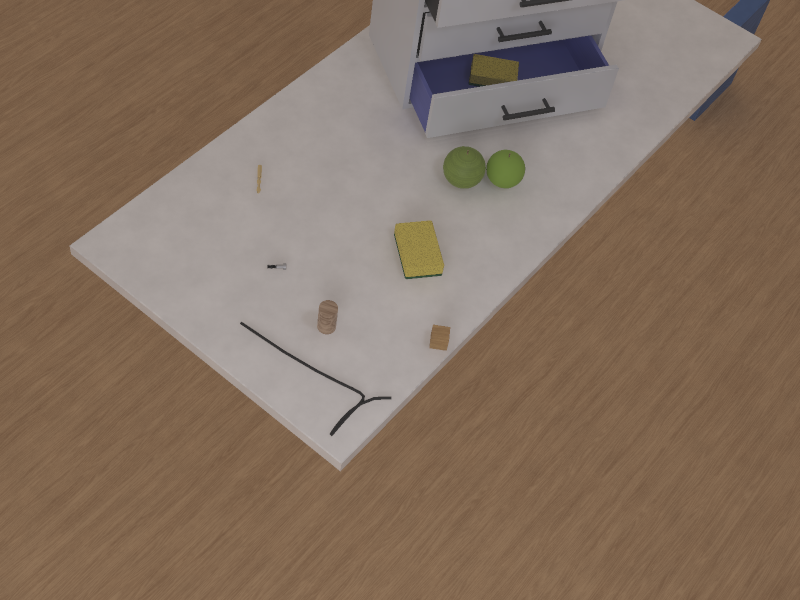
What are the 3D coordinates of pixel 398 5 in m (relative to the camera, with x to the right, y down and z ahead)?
(-0.003, -0.580, 2.307)

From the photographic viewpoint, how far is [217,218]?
2.201 metres

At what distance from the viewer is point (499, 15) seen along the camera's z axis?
2.201 m

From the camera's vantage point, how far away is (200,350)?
2.031 metres

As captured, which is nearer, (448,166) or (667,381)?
(448,166)

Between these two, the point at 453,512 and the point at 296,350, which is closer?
the point at 296,350

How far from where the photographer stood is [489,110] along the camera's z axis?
7.719 ft

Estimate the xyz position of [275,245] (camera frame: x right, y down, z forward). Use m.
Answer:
(-0.232, -0.101, 2.179)

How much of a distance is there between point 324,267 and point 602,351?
1321 millimetres

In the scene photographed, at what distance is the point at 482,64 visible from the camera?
2.454 metres

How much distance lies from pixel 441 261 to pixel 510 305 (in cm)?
118.6

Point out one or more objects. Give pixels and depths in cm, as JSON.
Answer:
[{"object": "cube", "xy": [439, 337], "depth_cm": 206.1}]

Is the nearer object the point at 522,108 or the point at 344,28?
the point at 522,108

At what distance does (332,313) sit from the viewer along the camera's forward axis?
2.034m

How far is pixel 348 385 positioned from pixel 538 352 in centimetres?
130.9

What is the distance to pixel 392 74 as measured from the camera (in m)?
2.434

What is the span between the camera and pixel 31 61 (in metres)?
3.666

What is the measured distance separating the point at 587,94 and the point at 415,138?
0.370 metres
